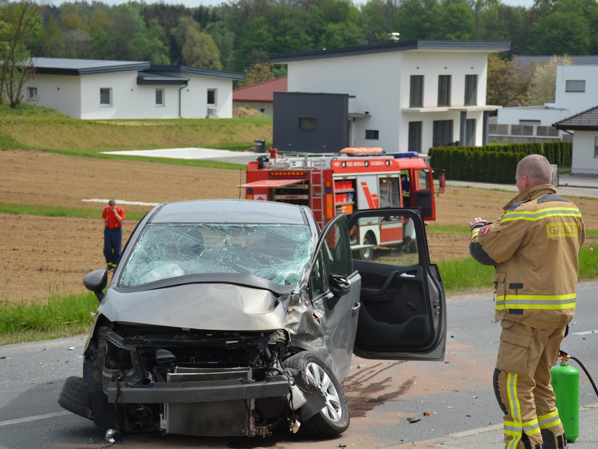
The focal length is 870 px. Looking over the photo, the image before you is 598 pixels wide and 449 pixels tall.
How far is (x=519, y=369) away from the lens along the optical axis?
17.5 feet

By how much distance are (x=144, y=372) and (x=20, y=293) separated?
9662mm

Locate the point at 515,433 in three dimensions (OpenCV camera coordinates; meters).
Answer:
(1.34, 1.29, 5.36)

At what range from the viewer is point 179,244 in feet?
23.6

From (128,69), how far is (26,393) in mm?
56788

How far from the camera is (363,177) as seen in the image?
19.9m

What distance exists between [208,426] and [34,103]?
196 feet

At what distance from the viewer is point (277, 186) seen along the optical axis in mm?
19018

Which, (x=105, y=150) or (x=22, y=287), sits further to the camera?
(x=105, y=150)

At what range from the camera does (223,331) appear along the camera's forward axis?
584 centimetres

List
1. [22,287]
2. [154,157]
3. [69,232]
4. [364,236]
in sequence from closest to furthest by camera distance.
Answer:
[22,287], [364,236], [69,232], [154,157]

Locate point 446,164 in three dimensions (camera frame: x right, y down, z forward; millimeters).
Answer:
(8008, -3223, 46877)

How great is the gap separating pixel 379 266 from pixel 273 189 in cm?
1104

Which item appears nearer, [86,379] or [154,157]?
[86,379]

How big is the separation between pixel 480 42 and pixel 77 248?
1630 inches

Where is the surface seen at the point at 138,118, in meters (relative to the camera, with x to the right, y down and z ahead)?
(-11.66, -7.75, 63.14)

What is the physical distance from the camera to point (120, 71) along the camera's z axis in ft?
202

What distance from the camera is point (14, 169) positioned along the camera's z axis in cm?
3792

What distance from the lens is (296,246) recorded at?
7207 mm

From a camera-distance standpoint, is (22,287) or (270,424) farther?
(22,287)

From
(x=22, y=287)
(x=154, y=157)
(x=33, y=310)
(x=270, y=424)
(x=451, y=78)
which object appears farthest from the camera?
(x=451, y=78)

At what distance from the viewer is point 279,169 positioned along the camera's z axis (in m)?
19.5

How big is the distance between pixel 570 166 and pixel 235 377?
49.7 metres
